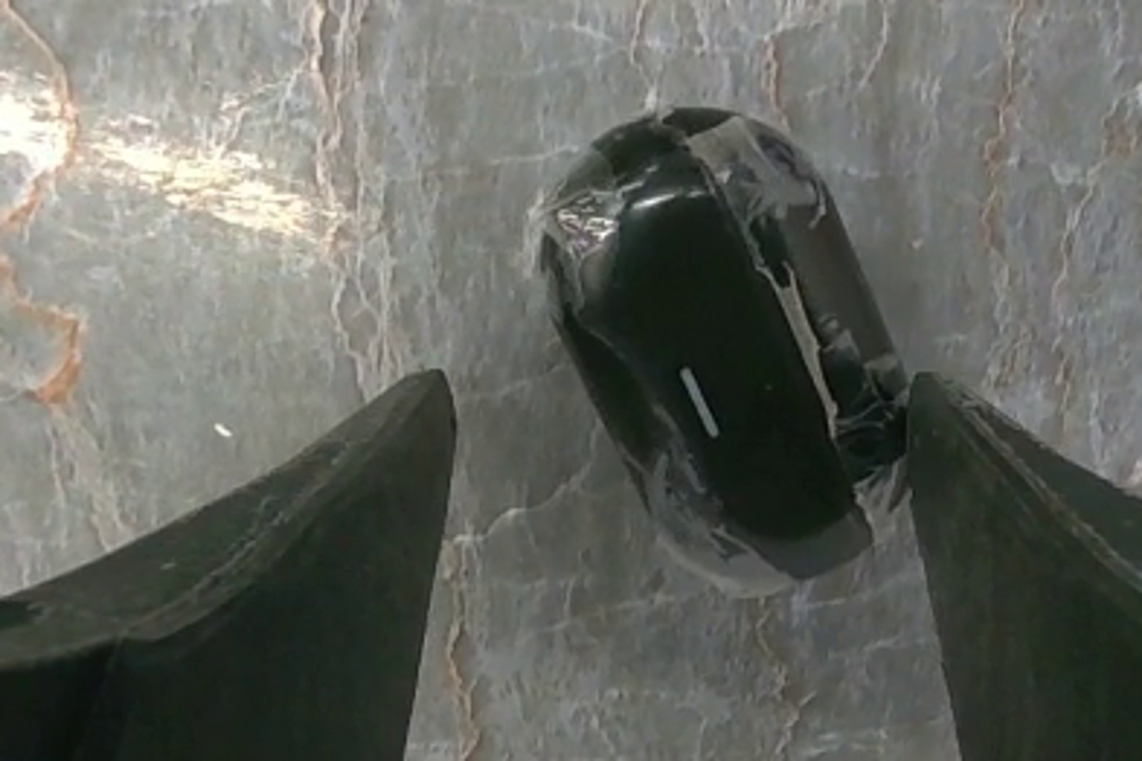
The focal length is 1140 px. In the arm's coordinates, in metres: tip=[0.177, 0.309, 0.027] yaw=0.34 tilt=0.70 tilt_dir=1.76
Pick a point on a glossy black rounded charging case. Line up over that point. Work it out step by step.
Glossy black rounded charging case: pixel (713, 312)
Spot straight below the gripper: (677, 416)
Offset right in the image ≈ 0.002 m
Offset up in the image ≈ 0.017 m
Image right, in the arm's axes = (cos(yaw), sin(yaw)) = (cos(0.34), sin(0.34)) = (0.943, 0.333)
Image up, in the arm's axes = (-sin(yaw), cos(yaw)) = (-0.333, 0.943)
Move = offset right · image right + offset up · image up = 0.002 · (0.943, 0.333) + 0.017 · (-0.333, 0.943) = (-0.004, 0.017) m
New position = tip + move = (0.177, 0.309) + (-0.004, 0.017) = (0.173, 0.326) m
Length of the move = √((-0.004)² + 0.017²) = 0.017 m
Already lined up (within 0.02 m)? 0.017 < 0.02, so yes
